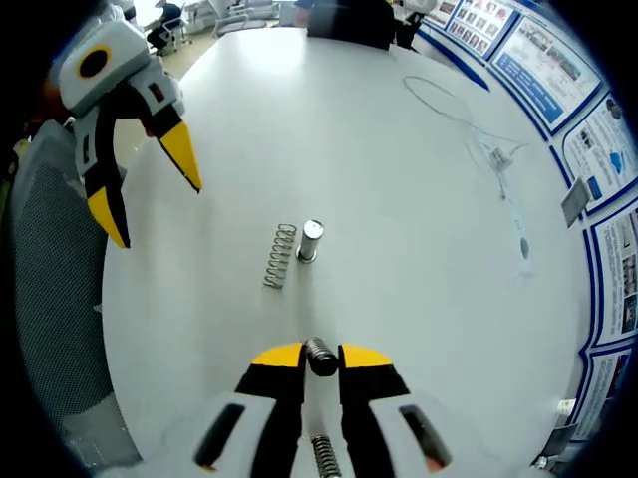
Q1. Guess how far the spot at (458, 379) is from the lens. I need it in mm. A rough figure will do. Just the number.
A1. 159

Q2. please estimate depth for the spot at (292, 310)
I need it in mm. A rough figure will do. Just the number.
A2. 158

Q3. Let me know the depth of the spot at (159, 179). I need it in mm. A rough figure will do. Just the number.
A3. 169

